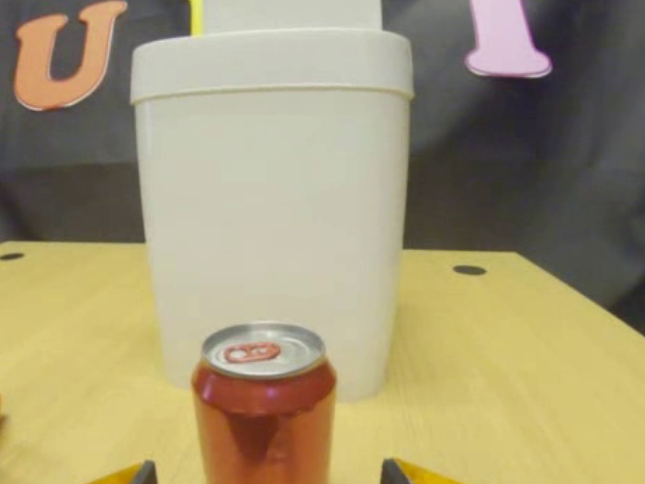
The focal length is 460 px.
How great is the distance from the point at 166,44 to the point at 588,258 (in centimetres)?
81.8

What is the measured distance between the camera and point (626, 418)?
0.265 m

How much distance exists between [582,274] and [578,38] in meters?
0.523

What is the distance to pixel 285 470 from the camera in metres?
0.164

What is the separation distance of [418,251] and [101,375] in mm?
611

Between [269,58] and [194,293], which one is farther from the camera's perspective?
[194,293]

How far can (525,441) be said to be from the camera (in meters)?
0.257

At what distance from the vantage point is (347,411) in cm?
30.8

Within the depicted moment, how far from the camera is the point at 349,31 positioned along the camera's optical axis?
0.259 m

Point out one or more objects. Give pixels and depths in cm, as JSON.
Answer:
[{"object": "can", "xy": [264, 428], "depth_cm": 15.7}, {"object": "bin", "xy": [275, 219], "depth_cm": 29.4}]

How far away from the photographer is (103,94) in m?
0.832

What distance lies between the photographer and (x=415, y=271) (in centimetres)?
68.4

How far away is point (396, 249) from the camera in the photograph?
1.006 ft

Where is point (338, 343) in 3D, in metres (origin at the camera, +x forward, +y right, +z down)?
(0.318, 0.013, 0.083)

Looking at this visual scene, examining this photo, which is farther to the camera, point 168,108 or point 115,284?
point 115,284

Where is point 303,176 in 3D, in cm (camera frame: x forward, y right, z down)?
(28.6, -1.2, -4.8)

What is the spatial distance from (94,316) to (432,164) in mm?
624

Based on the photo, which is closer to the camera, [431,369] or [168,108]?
[168,108]
